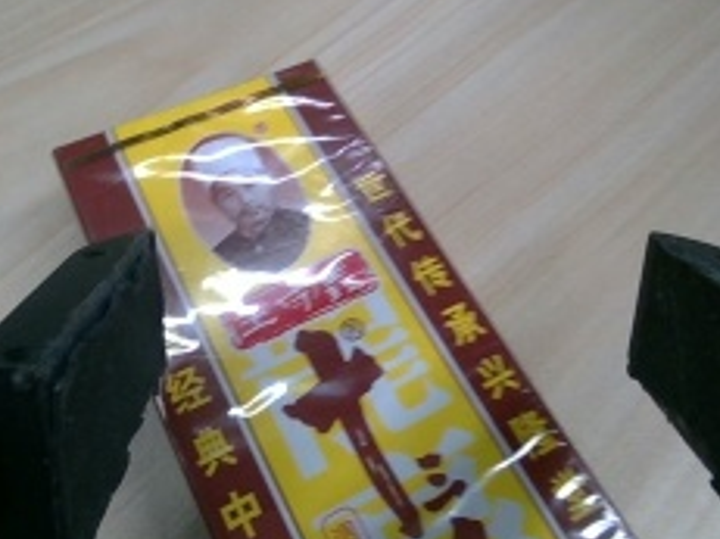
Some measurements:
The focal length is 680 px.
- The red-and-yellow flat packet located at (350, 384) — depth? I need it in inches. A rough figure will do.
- roughly 5 inches
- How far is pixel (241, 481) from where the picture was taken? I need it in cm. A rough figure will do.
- roughly 11 centimetres
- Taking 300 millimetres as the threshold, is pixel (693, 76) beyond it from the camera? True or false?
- false
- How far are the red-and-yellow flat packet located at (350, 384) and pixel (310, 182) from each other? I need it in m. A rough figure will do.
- roughly 0.04 metres
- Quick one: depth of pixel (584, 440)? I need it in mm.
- roughly 143 millimetres
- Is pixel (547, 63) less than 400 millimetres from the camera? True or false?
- true
